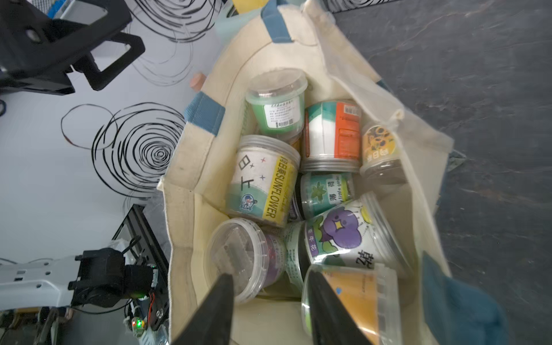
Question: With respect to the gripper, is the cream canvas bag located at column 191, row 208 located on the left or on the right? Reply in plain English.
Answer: Left, I think.

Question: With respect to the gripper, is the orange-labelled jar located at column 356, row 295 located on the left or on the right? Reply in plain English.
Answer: Right, I think.

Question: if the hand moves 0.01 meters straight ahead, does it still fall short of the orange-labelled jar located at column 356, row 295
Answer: Yes.

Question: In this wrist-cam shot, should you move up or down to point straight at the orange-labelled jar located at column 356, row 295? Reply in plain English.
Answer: Needs to go down.

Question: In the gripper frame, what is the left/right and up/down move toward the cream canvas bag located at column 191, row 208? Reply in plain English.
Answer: You'd move 0.076 meters left and 0.024 meters down.

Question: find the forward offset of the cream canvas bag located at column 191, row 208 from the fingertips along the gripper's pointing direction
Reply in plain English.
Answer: Approximately 0.086 meters.

